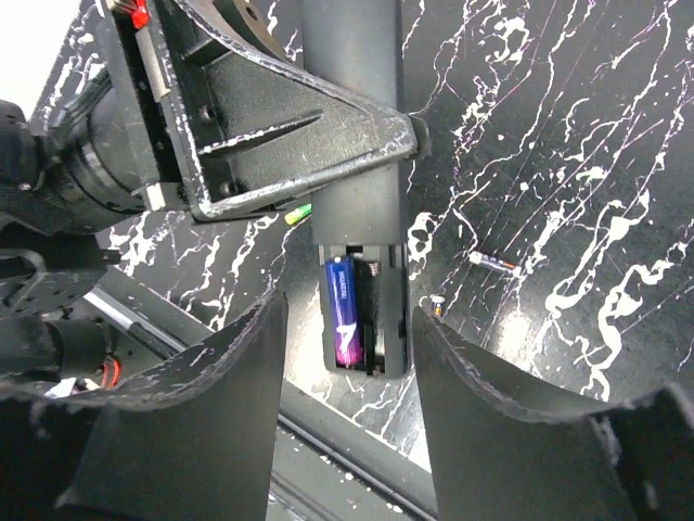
the purple-blue battery at x=341, y=266 observed depth ... 16 centimetres
